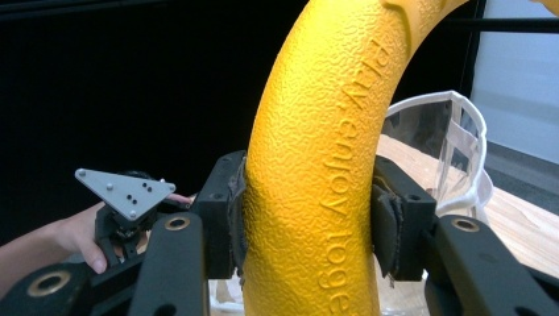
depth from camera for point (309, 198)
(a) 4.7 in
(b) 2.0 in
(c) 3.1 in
(c) 3.1 in

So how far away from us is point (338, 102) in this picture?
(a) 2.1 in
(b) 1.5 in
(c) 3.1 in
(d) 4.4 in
(c) 3.1 in

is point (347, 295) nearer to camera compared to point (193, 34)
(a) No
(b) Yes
(b) Yes

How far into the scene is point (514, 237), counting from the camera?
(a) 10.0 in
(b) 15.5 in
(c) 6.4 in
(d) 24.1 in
(b) 15.5 in

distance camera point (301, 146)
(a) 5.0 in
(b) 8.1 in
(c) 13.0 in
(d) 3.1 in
(d) 3.1 in

